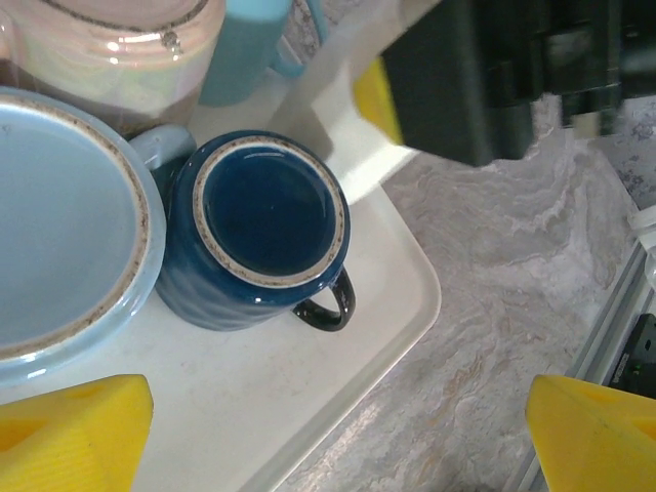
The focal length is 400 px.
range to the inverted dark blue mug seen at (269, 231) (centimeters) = 17.5
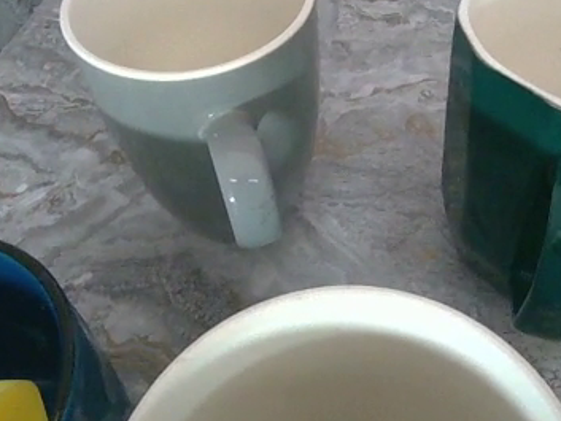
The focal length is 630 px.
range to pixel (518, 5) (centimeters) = 18.2
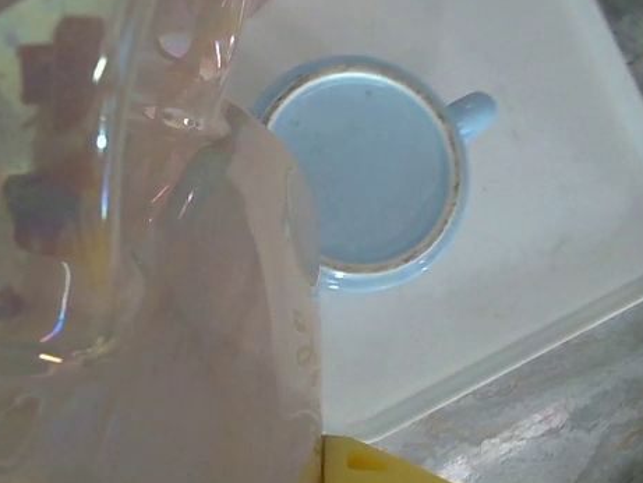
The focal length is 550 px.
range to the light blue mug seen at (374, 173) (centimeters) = 23.6
